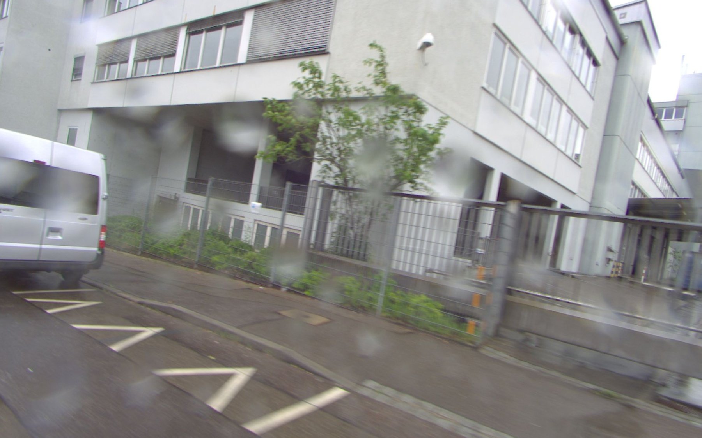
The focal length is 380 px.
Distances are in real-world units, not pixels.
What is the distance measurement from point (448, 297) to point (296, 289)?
115 inches

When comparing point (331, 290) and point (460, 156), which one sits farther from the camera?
point (460, 156)

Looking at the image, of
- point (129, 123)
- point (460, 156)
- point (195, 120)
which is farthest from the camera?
point (129, 123)

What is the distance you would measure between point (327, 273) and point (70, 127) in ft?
75.6

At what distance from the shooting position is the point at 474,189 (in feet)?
81.1

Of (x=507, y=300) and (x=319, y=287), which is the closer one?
(x=507, y=300)

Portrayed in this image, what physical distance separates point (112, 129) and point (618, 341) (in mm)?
24760

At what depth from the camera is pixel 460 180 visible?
12.0 metres

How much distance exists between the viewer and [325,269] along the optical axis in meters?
7.69

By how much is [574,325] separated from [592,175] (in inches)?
750

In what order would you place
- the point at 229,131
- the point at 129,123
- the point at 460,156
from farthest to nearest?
the point at 129,123, the point at 229,131, the point at 460,156

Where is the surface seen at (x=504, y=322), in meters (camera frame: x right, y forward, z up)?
(2.60, 6.50, -1.69)

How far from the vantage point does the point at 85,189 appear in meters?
6.33

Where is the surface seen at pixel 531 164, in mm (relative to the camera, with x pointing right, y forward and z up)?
(7158, 15451, 2076)

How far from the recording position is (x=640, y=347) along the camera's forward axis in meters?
5.52

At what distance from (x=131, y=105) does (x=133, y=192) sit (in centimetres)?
648

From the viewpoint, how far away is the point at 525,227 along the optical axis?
6.62 metres

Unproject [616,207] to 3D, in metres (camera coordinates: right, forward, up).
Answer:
(15.92, 23.40, 0.64)

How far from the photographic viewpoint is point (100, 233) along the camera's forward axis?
257 inches

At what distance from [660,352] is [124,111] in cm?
2239

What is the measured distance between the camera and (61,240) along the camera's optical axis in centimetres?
601

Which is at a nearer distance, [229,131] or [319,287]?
[319,287]

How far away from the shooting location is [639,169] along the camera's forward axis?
29796 mm
